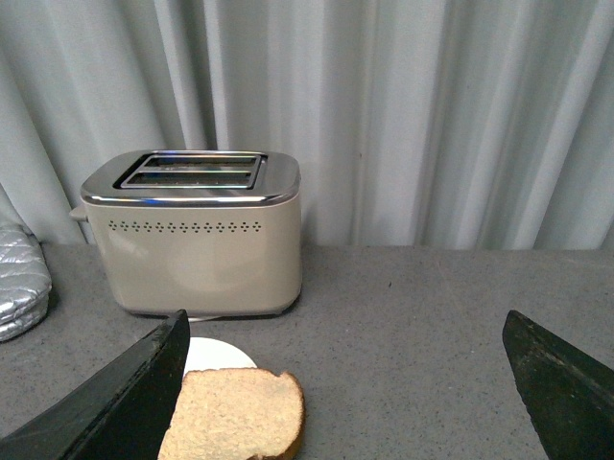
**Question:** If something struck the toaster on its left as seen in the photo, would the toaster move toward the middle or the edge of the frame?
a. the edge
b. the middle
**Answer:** b. the middle

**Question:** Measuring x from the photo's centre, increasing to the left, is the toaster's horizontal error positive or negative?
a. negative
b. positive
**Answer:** b. positive

